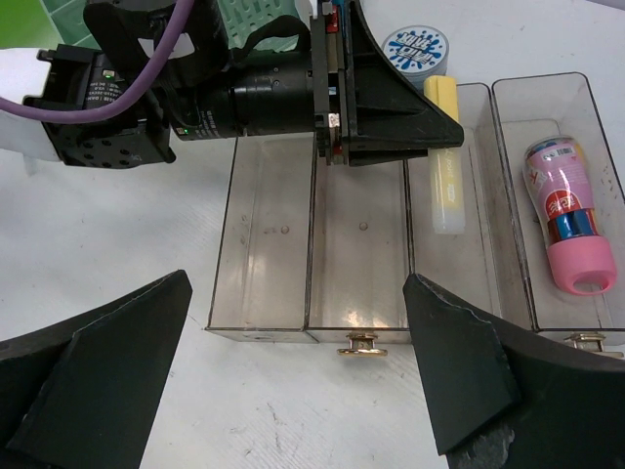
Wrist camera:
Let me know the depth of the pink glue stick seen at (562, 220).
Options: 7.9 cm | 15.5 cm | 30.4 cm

30.4 cm

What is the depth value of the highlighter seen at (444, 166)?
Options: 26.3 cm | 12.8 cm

26.3 cm

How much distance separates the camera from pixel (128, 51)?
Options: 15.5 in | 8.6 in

8.6 in

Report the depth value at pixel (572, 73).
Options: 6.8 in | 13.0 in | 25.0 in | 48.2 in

13.0 in

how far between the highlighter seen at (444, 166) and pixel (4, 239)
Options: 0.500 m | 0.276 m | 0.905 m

0.500 m

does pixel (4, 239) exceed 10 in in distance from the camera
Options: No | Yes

Yes

